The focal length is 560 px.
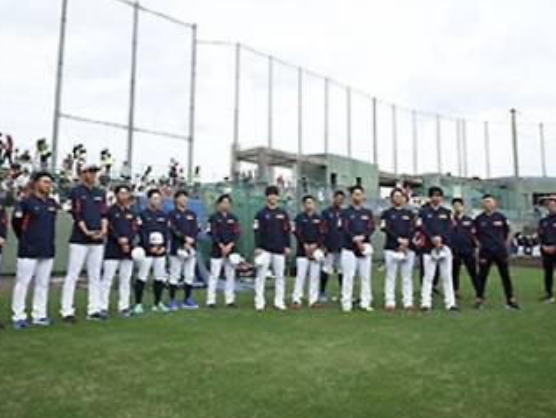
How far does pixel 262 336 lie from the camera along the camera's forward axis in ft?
25.4

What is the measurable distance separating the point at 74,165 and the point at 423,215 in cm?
1357

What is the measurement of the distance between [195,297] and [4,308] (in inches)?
161

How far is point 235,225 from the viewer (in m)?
12.0

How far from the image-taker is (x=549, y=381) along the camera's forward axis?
5.10 metres

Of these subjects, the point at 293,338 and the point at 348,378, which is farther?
the point at 293,338

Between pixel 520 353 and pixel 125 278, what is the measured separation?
7129 millimetres

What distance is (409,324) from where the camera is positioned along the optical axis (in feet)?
29.2

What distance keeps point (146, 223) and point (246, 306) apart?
103 inches

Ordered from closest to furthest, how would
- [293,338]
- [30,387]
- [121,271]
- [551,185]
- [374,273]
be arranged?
1. [30,387]
2. [293,338]
3. [121,271]
4. [374,273]
5. [551,185]

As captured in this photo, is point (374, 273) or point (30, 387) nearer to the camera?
point (30, 387)

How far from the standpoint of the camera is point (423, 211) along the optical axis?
11.7 meters

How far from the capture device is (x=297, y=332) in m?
8.06

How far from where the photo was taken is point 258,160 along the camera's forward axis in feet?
104

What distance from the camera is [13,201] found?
1625 cm

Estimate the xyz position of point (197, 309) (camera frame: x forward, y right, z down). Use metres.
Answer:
(11.02, -1.51, 1.88)

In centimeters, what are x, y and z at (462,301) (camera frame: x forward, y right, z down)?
(1219, 396, 194)

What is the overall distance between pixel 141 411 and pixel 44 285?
17.8 ft

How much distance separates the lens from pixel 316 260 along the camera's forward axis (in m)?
11.9

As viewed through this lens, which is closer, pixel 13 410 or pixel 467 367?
pixel 13 410

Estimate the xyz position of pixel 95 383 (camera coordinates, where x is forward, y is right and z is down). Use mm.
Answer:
(5190, -1592, 1510)

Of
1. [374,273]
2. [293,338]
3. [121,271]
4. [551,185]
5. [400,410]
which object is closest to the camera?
[400,410]

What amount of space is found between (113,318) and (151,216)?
253 cm
